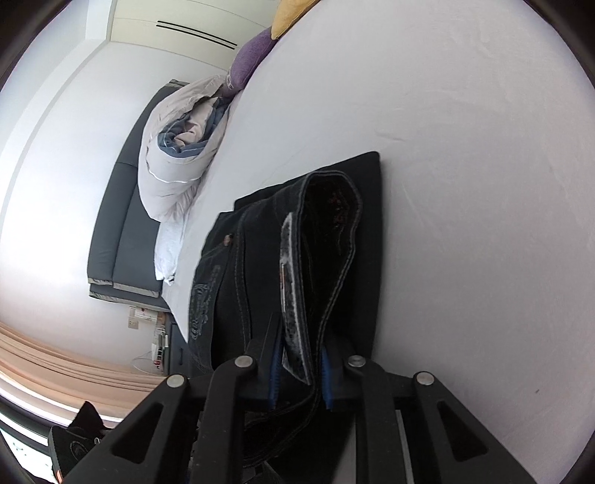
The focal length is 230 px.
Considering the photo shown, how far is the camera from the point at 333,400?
63mm

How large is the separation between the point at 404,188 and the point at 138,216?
148.8 cm

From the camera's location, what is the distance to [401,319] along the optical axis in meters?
0.103

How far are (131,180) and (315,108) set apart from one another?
4.816 ft

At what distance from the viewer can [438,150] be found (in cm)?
10.1

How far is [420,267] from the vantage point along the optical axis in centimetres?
10.1

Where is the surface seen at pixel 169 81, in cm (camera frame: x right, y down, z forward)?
(-112.7, -154.4, 135.7)

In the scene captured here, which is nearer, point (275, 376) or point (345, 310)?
point (275, 376)

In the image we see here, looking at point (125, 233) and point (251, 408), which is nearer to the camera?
point (251, 408)

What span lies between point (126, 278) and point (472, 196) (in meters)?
1.511

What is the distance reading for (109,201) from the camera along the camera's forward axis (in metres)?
1.063

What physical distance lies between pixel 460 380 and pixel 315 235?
0.111 meters

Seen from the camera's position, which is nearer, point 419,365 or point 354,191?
point 419,365

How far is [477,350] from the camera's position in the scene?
0.066 meters

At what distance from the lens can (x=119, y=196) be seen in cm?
110.3

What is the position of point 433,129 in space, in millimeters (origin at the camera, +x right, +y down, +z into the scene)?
(85, -76, 105)

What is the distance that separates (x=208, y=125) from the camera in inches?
31.72

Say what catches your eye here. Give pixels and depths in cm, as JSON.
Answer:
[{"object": "grey headboard", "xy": [123, 208], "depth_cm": 111.3}]
